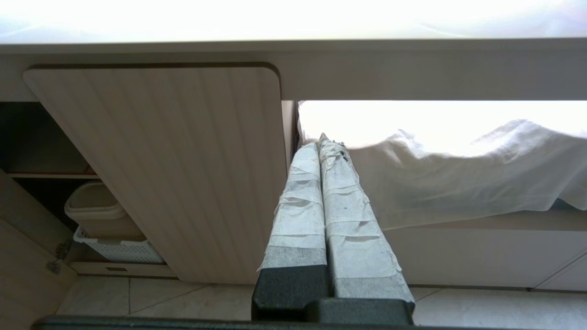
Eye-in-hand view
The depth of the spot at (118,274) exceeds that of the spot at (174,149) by 55.0 cm.
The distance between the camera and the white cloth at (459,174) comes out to 66.3 cm.
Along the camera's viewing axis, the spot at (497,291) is 98.9 cm out.
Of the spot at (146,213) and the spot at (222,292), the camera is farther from the spot at (222,292).
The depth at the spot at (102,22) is 42.8 cm.
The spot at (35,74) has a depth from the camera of 42.5 cm.
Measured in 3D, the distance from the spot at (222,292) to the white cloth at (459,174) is 84.8 cm.
